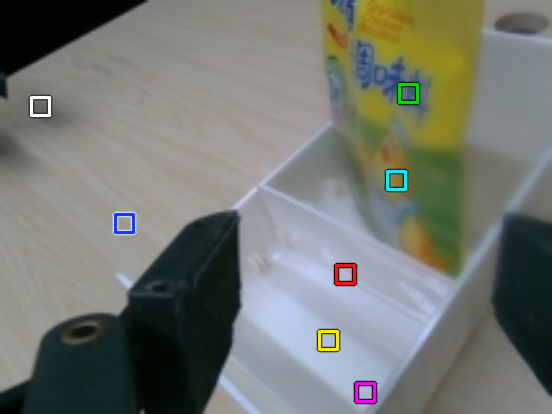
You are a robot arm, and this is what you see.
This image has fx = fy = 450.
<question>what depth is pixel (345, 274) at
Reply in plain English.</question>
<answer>Pixel (345, 274) sits 10.3 inches from the camera.</answer>
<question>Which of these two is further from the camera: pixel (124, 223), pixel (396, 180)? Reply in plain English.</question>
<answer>Between pixel (124, 223) and pixel (396, 180), the more distant from the lens is pixel (124, 223).</answer>
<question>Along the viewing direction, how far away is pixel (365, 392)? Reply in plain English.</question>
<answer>The distance between the camera and pixel (365, 392) comes out to 8.6 inches.</answer>
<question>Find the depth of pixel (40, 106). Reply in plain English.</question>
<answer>Relative to the camera, pixel (40, 106) sits at a depth of 21.9 inches.</answer>
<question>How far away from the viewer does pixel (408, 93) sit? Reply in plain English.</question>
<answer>Along the camera's viewing axis, pixel (408, 93) is 6.4 inches out.</answer>
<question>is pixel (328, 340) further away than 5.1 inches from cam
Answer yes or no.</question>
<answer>yes</answer>
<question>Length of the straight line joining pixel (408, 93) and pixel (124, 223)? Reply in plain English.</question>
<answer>Going straight from pixel (408, 93) to pixel (124, 223) covers 10.5 inches.</answer>
